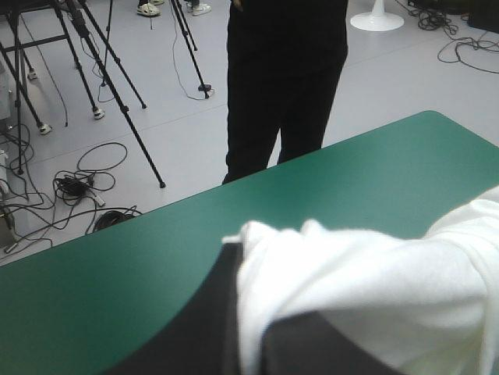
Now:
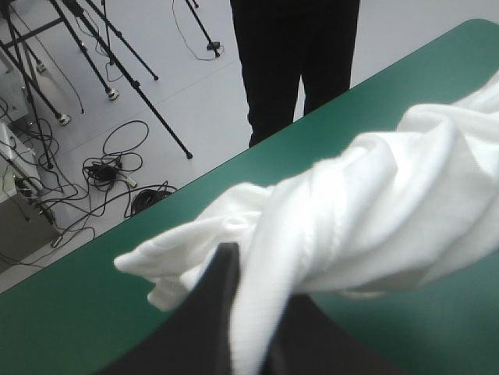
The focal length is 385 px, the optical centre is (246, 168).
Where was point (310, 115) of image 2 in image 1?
[282, 165]
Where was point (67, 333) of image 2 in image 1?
[19, 325]
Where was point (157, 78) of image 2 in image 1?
[145, 107]
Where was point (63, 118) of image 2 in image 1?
[44, 127]
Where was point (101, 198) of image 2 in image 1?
[66, 212]
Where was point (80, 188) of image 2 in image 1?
[47, 198]
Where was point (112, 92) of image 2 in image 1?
[98, 112]
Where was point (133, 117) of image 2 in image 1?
[114, 139]
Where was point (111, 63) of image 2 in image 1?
[103, 85]
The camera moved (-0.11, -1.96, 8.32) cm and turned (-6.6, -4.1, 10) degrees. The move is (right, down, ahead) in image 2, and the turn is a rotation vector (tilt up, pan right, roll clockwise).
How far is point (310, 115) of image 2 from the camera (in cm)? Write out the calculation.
Match in image 1: (282, 165)
Lens distortion: small
With the camera's turn undone = (282, 165) rotated by (6.6, 4.1, -10) degrees = (305, 112)
Shift in x = 305 − 310 = -5 px, too small to triangulate
Depth ≈ 80.2 cm
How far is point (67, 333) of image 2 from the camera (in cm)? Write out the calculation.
Match in image 1: (19, 325)
Lens distortion: small
With the camera's turn undone = (19, 325) rotated by (6.6, 4.1, -10) degrees = (87, 302)
Shift in y = 302 − 333 = -31 px
Pixels from centre = 302 − 168 = 134 px
Depth = (focal length × move down − pixels from centre × move ahead) / shift = (385 × (-1.96) − 134 × 8.32) / (-31) = (-754.6 − 1114.88) / (-31) = -1869.48 / (-31) = 60.3 cm
